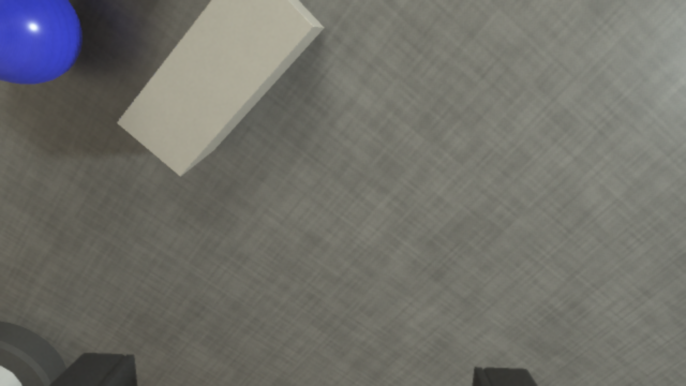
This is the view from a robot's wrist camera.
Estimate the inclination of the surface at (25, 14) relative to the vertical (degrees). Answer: 40°.
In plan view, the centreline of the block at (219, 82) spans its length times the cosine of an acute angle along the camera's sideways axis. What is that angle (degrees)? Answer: 45°.
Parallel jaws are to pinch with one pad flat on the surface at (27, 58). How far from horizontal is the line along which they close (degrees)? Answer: 40°.
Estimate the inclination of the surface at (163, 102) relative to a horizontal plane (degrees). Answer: 0°.
